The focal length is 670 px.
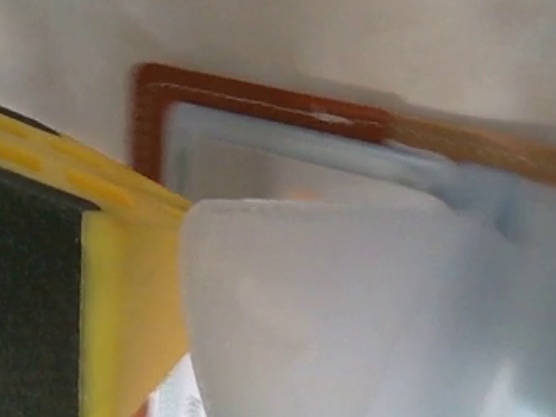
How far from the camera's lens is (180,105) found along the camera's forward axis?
0.143m

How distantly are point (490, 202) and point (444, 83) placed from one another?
2.3 cm

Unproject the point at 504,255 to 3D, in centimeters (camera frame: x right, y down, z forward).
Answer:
(3.8, 0.8, 11.1)

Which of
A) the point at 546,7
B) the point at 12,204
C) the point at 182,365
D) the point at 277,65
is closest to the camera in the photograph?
the point at 12,204

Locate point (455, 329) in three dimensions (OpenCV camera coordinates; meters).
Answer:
(0.032, 0.022, 0.117)

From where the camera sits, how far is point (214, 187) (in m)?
0.140

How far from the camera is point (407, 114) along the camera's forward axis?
12.3 cm

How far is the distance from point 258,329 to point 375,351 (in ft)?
0.070

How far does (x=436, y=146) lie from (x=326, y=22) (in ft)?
0.102

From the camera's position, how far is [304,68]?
0.431 ft

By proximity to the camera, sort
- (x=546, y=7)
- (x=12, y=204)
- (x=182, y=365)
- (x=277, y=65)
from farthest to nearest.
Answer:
(x=182, y=365)
(x=277, y=65)
(x=546, y=7)
(x=12, y=204)

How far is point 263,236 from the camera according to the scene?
0.115 metres

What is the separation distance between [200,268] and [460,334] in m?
0.047

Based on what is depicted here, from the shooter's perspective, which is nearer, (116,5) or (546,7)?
(546,7)

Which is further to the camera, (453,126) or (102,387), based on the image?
(453,126)

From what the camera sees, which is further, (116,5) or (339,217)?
(116,5)

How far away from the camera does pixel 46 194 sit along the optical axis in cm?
7.9

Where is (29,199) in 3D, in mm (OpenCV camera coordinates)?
(-28, -1, 77)

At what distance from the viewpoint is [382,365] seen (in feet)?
0.392

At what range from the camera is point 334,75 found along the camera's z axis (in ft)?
0.421

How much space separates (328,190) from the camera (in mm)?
124

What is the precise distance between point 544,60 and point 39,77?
0.116m

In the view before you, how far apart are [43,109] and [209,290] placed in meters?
0.078
